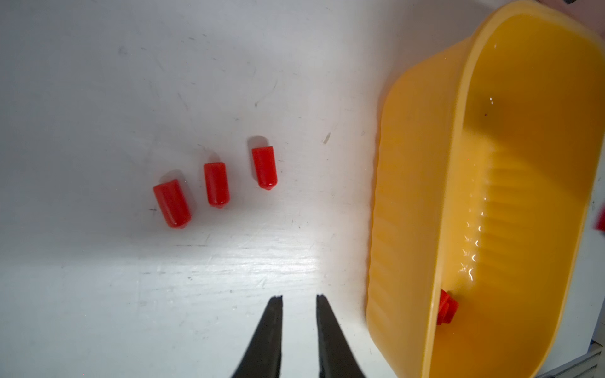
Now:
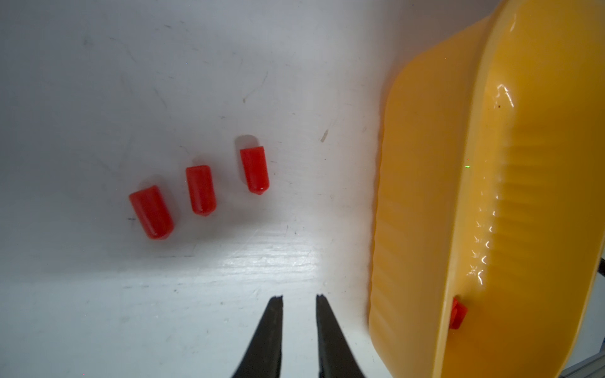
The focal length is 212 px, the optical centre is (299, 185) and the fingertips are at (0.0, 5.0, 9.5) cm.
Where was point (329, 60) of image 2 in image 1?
[332, 69]
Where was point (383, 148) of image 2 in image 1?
[380, 151]
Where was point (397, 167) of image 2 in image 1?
[392, 167]
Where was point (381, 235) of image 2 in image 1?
[379, 230]
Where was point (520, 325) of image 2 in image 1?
[507, 319]
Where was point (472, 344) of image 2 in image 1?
[463, 337]
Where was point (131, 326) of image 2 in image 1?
[148, 310]
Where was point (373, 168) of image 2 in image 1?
[371, 168]
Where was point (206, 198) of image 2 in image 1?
[221, 192]
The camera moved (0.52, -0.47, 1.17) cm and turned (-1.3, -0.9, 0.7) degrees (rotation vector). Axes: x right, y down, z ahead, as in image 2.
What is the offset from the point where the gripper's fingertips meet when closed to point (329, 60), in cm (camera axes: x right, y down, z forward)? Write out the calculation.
In image 1: (332, 69)
Lens distortion: small
With the camera's turn undone = (332, 69) rotated by (1.3, 0.9, -0.7) degrees = (334, 62)
Shift in x = 334 - 329 = 5 px, too small to triangulate
Depth ≈ 12.2 cm
Right of the camera ≈ 1.7 cm
Down from the camera ≈ -6.8 cm
From the fingertips = (right, down, depth) - fingertips = (1.7, -6.8, 12.2) - (0.0, 5.0, 9.5) = (1.7, -11.8, 2.7) cm
Between the fingers? no
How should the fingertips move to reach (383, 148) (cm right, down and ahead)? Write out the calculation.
In image 1: (380, 151)
Lens distortion: small
With the camera's turn undone = (380, 151) rotated by (1.3, 0.9, -0.7) degrees = (384, 145)
Shift in y = 145 - 148 = -3 px, too small to triangulate
Depth ≈ 13.9 cm
Right of the camera = (x - centre x) · depth / focal length = (383 - 299) · 13.9 / 212 = 5.5 cm
Down from the camera = (y - centre y) · depth / focal length = (148 - 185) · 13.9 / 212 = -2.4 cm
From the fingertips = (right, down, depth) - fingertips = (5.5, -2.4, 13.9) - (0.0, 5.0, 9.5) = (5.5, -7.4, 4.4) cm
Between the fingers? no
